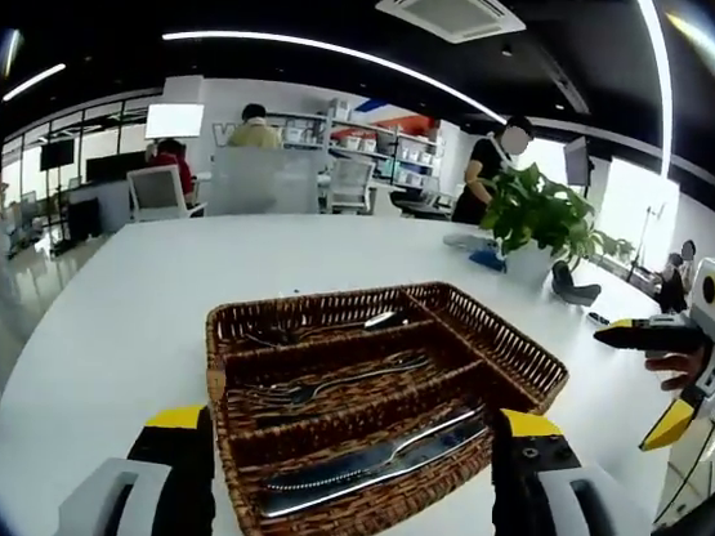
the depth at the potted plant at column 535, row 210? It's 0.56 m away.
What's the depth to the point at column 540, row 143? About 3.83 m.
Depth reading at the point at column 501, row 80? The point at column 501, row 80 sits about 2.96 m away.
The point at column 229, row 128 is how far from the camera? Close to 3.61 m.
